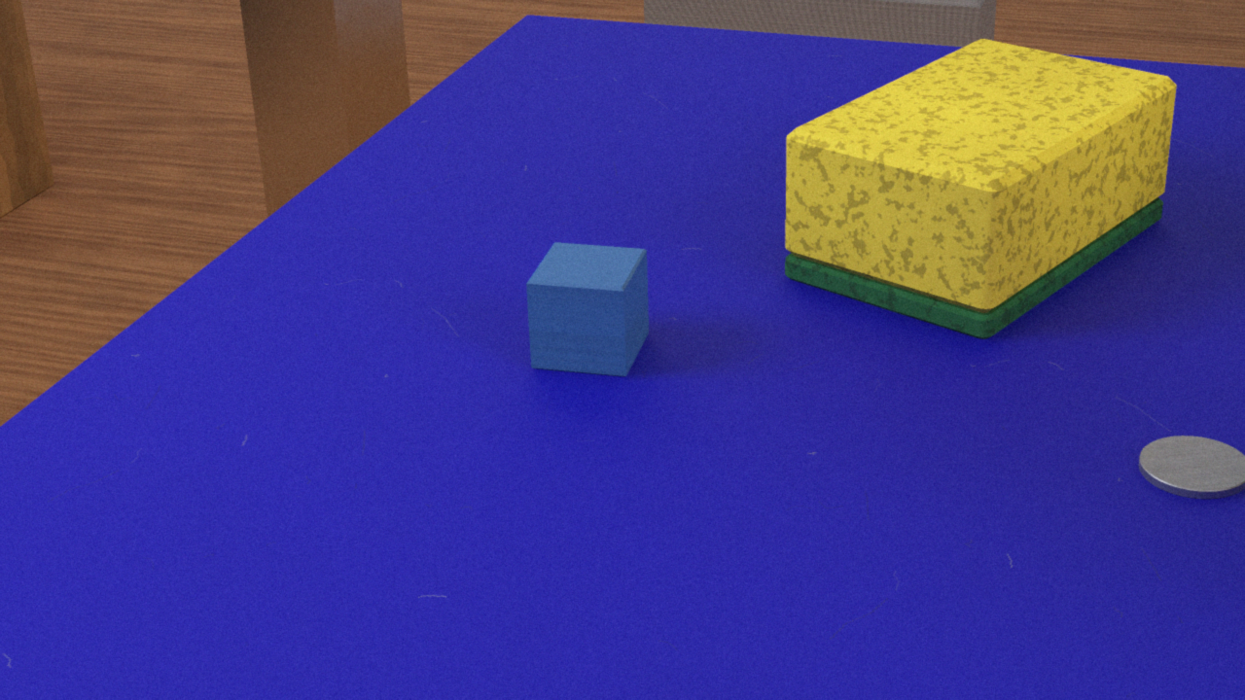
Question: Judging from the image, how far is point x=928, y=297 from the sponge at x=977, y=183?
Answer: 3.3 cm.

Question: What distance is the sponge at x=977, y=183 from the camera at?
Answer: 39.5 cm.

Question: Who's closer to the camera, point x=928, y=297 or the coin at x=1193, y=467?
Answer: The coin at x=1193, y=467.

Question: Am I right that point x=213, y=617 is closer to the camera than the cube at x=588, y=309, or not? (Y/N)
Answer: Y.

Question: Which object has the greater depth, point x=1150, y=475 or point x=791, y=170?
Answer: Point x=791, y=170.

Question: How far into the scene is point x=1024, y=179, counting from the camera?
Answer: 40.0 cm.

Question: I need the actual distance from the cube at x=588, y=309 to the coin at x=1193, y=467, not the on-screen one.
Answer: 12.8 cm.

Question: please estimate depth for point x=469, y=573
Answer: 33.4 cm.

